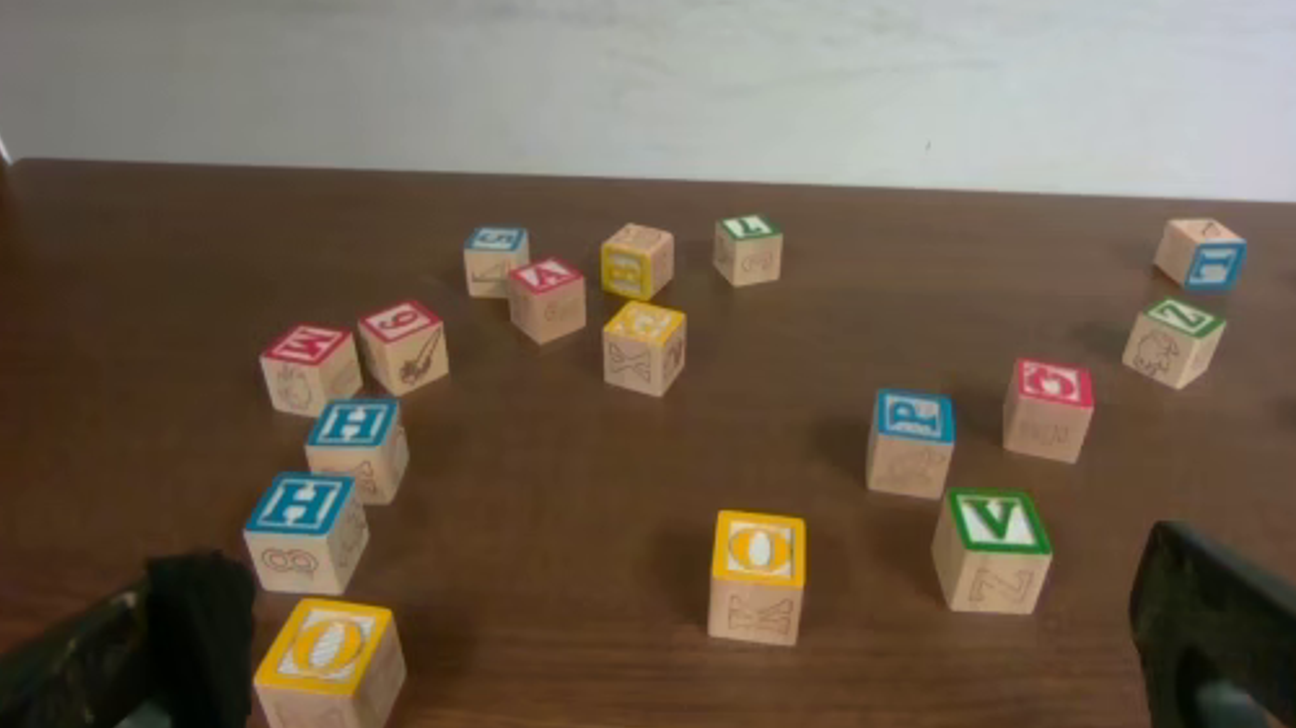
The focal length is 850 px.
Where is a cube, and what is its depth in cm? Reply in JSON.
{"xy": [755, 610], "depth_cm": 28.2}
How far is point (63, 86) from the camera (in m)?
0.659
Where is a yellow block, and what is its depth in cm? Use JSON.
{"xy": [335, 630], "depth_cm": 25.5}
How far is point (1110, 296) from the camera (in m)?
0.497
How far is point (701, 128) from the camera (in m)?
0.626
